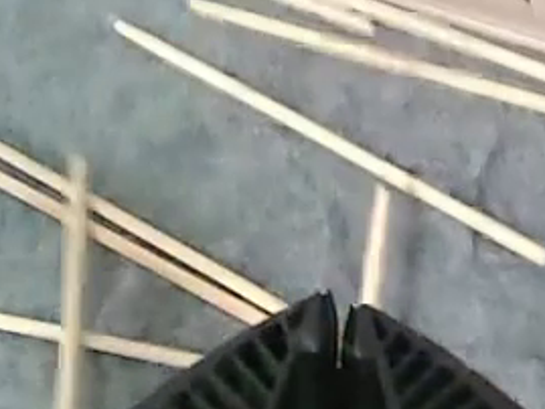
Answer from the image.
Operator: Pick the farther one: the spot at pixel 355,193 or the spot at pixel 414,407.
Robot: Probably the spot at pixel 355,193.
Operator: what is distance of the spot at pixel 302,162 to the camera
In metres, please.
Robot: The camera is 0.331 meters from the spot at pixel 302,162.
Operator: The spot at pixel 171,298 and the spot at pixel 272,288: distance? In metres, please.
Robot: Close to 0.039 meters.
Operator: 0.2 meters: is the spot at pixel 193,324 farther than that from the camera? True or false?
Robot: True
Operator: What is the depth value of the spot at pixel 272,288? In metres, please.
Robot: 0.328 meters, roughly.
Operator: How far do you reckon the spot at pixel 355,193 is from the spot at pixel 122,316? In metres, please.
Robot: I get 0.098 meters.
